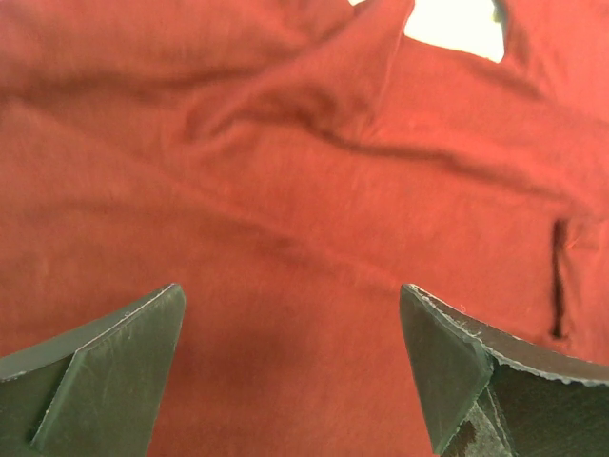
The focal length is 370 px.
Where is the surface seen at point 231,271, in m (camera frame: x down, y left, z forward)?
(0.021, 0.041, 0.192)

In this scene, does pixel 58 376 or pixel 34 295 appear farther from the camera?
pixel 34 295

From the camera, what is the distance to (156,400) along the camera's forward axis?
4.73 inches

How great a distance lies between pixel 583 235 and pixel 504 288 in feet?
0.349

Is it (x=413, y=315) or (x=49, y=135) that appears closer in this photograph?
(x=413, y=315)

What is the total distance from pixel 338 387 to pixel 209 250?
0.333 ft

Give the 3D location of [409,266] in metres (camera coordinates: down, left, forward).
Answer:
(0.022, -0.063, 0.236)

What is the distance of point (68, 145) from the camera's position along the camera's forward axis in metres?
0.171

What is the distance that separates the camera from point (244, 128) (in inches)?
7.90

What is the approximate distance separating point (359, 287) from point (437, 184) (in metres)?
0.097

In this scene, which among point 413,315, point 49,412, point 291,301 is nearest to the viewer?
point 49,412

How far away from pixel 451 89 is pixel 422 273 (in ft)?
0.485

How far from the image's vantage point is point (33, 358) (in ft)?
0.251

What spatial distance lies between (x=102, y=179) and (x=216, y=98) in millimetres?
71

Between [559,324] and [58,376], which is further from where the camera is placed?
[559,324]

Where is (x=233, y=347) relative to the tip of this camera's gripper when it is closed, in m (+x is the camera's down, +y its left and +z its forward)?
(0.034, 0.030, 0.037)

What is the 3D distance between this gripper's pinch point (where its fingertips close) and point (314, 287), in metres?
0.061

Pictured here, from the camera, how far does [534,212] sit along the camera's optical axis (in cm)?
29.0

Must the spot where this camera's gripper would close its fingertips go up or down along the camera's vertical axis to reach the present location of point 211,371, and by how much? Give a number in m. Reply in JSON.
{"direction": "down", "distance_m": 0.044}

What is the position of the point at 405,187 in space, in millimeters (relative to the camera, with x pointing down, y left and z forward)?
(-30, -63, 247)

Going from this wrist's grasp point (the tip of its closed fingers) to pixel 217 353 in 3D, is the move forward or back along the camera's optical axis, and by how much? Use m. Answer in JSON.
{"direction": "forward", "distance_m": 0.034}

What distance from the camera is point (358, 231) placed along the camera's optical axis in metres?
0.227

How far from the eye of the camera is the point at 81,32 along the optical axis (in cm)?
16.4

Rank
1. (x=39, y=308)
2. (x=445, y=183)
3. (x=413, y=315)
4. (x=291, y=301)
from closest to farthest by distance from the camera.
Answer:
(x=413, y=315) → (x=39, y=308) → (x=291, y=301) → (x=445, y=183)

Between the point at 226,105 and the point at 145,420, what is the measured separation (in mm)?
149

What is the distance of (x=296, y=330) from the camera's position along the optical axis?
19.9cm

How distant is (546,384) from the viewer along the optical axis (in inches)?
2.30
